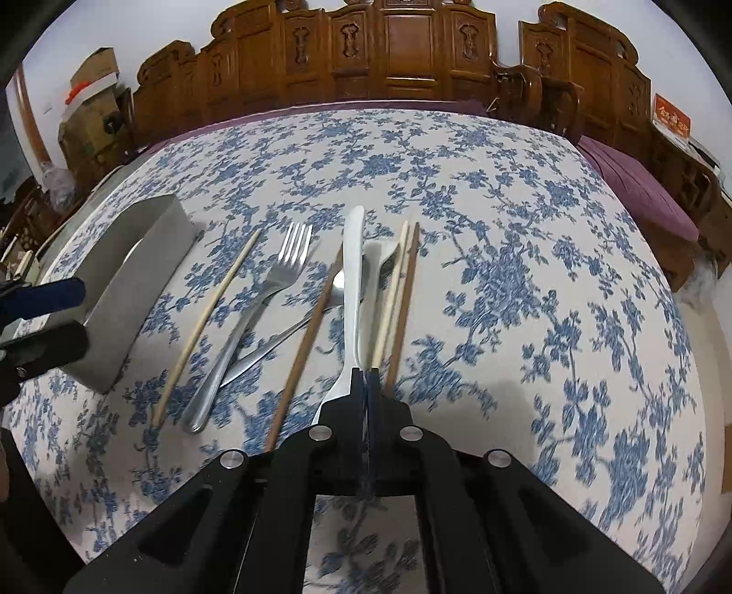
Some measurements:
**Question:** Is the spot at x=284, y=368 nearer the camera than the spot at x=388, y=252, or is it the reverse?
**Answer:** The spot at x=284, y=368

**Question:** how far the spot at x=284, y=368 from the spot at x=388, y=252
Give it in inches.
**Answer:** 4.3 inches

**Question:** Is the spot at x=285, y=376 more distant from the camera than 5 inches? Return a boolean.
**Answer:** True

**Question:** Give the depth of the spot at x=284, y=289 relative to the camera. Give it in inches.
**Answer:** 8.1 inches

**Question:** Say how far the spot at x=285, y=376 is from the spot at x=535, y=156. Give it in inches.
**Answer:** 17.5 inches

